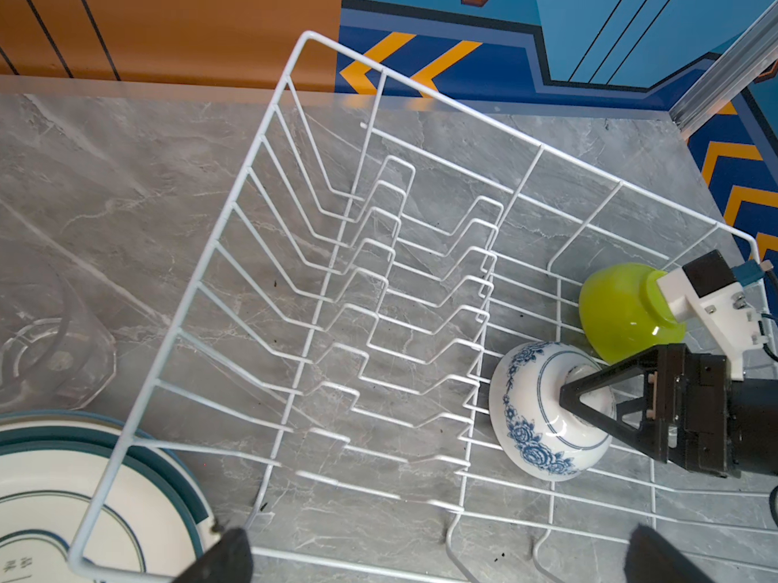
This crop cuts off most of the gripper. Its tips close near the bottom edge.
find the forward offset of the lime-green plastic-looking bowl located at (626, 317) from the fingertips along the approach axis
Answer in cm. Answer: about 26.5 centimetres
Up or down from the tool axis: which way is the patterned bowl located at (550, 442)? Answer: down
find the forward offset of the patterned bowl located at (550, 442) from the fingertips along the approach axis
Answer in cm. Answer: about 16.7 centimetres
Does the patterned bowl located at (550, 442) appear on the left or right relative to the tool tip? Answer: right
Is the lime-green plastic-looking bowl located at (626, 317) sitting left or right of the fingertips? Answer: right
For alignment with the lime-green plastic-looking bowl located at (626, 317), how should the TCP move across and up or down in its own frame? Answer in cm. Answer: right 17.7 centimetres / down 6.6 centimetres
